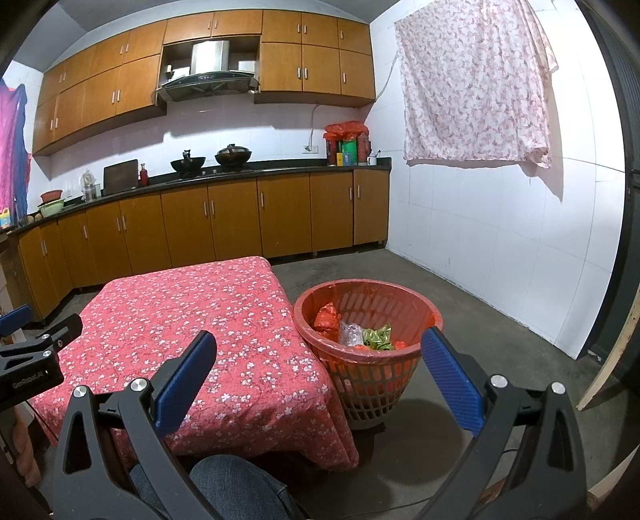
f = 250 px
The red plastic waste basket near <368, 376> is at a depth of 35 centimetres.
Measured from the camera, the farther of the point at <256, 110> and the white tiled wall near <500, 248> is the point at <256, 110>.
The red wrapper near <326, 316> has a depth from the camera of 49 centimetres.
